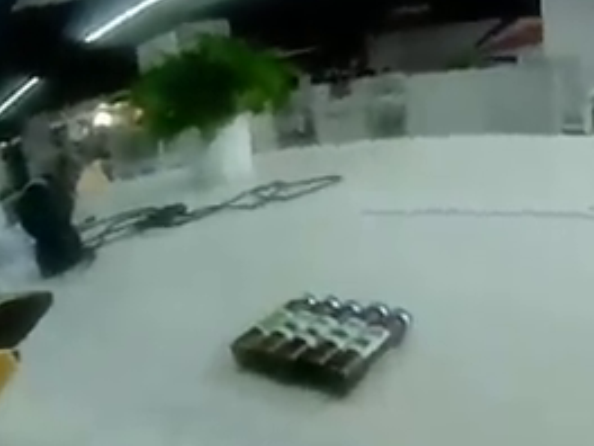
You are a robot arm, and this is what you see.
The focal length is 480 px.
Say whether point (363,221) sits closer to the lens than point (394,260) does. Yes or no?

no

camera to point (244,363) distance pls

11.2 inches

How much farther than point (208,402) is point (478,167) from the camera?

16.3 inches

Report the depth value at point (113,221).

35.4 inches

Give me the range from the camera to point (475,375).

8.5 inches

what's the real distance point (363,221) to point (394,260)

5.0 inches

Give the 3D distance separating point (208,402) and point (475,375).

5.9 inches

